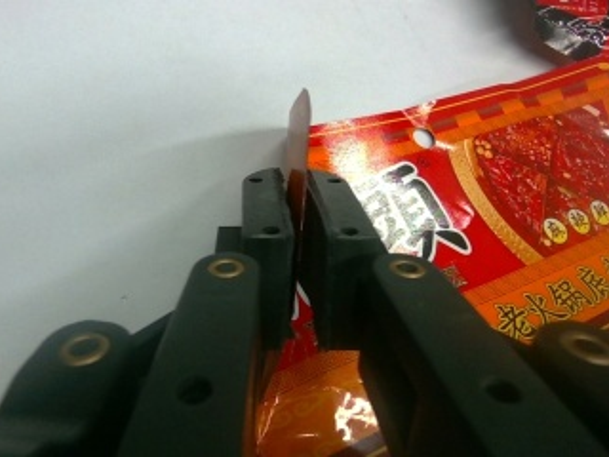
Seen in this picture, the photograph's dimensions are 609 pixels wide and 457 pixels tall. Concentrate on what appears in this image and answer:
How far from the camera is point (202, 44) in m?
0.121

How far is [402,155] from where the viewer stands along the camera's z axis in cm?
12.9

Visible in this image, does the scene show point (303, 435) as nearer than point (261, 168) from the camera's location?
Yes

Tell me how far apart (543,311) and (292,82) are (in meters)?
0.098

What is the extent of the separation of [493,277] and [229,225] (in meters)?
0.075

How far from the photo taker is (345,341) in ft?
0.266

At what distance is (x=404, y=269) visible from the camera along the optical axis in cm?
7.6

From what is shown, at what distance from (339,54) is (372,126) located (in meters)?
0.032

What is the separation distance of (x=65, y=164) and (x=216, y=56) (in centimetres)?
5.6

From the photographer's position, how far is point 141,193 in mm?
98

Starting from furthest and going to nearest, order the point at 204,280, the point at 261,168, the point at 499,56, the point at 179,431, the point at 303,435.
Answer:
the point at 499,56 → the point at 261,168 → the point at 303,435 → the point at 204,280 → the point at 179,431

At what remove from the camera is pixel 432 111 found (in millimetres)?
139

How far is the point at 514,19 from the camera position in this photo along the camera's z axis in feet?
0.629

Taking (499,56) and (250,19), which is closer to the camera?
(250,19)

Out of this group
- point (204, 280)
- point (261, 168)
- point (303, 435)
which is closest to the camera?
point (204, 280)

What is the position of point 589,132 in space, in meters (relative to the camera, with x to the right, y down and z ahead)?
(0.104, -0.035, 0.161)

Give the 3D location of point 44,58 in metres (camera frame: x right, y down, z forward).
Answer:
(-0.067, -0.044, 0.100)

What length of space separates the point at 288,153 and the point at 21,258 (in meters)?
0.070

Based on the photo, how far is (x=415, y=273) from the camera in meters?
0.075

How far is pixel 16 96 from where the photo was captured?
0.307 ft

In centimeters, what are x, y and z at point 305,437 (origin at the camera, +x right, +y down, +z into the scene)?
(0.0, 4.5, 9.0)

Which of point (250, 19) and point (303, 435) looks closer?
point (303, 435)

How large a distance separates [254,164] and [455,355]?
0.075 m
